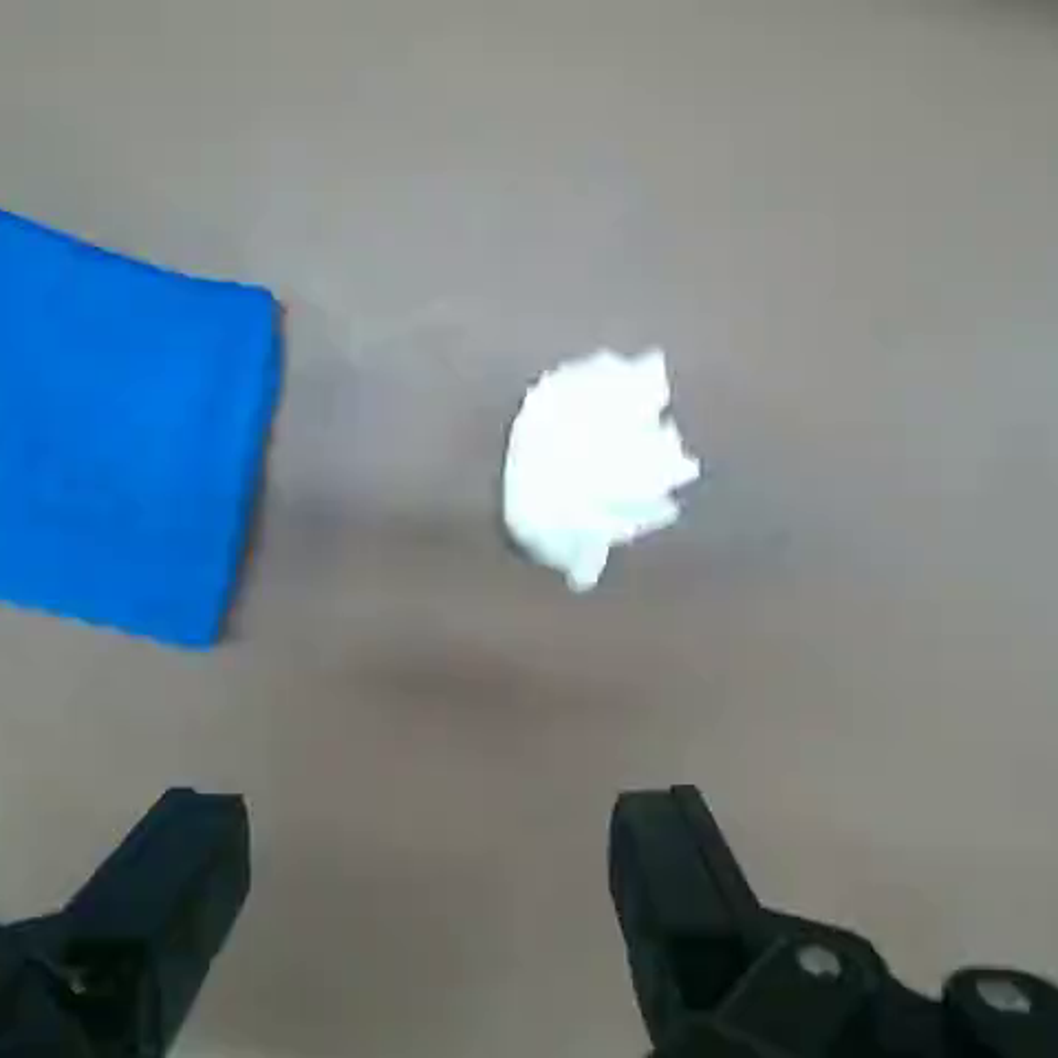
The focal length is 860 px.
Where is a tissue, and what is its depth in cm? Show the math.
Pixel: (594, 468)
Edge pixels: (502, 499), (681, 442)
Apparent size = √((681 - 502)² + (499 - 442)²) = 188 px
Actual size ≈ 10.1 cm
Distance = focal length × actual size / apparent size = 860 × 10.1 / 188 = 46.2 cm
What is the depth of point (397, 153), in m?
0.43
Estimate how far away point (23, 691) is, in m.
0.46
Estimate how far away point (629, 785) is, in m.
0.48
